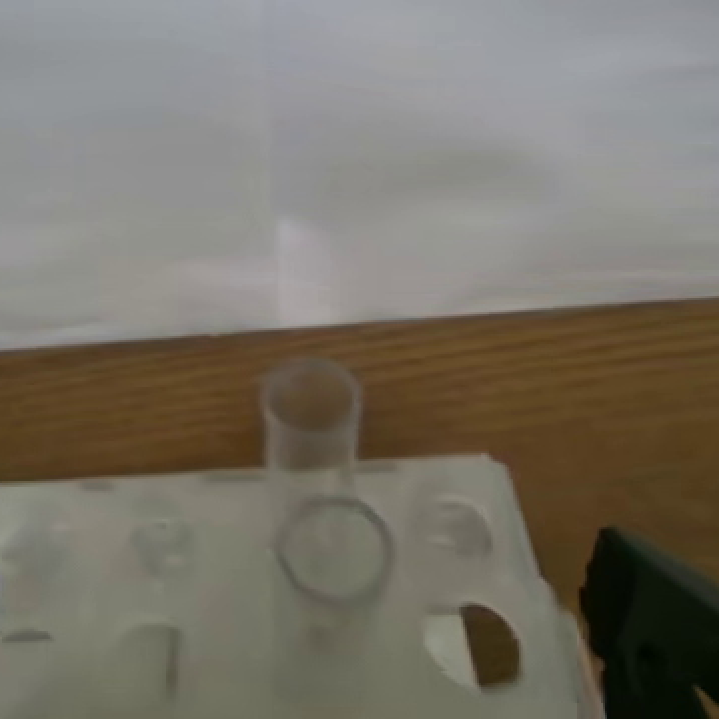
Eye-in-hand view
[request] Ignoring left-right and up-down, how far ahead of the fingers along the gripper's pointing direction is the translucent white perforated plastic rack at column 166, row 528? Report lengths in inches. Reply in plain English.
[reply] The axial distance from the jaws to the translucent white perforated plastic rack at column 166, row 528 is 2.8 inches.
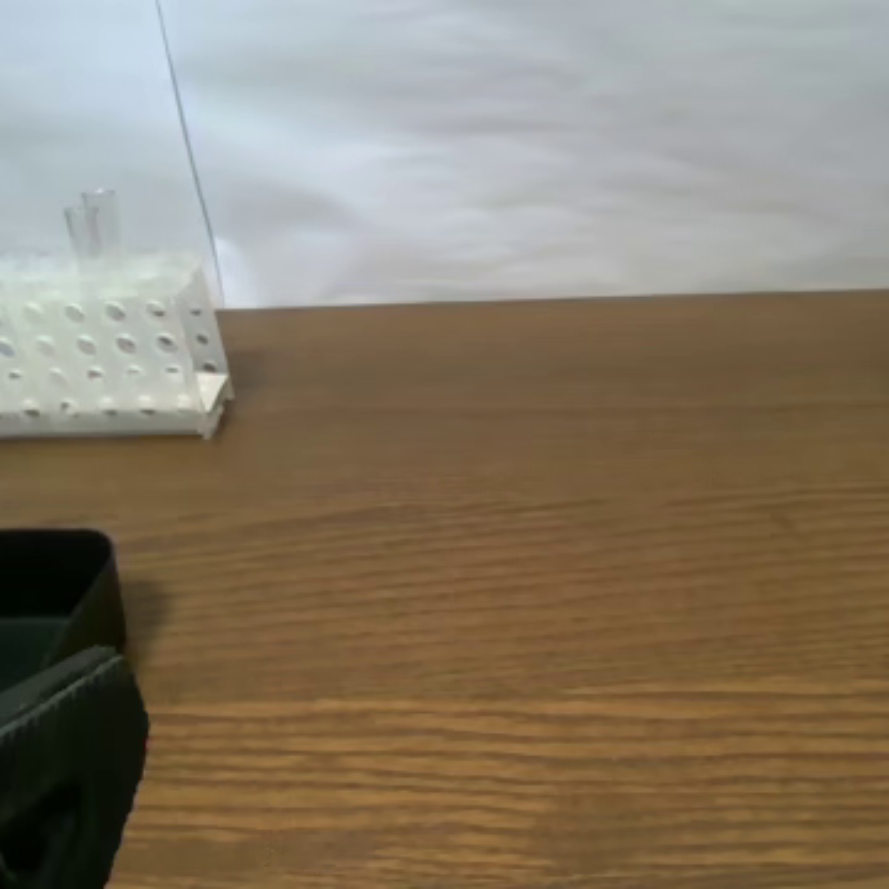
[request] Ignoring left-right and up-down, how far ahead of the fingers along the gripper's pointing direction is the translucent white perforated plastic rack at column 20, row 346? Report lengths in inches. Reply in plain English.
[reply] The axial distance from the jaws to the translucent white perforated plastic rack at column 20, row 346 is 13.2 inches.
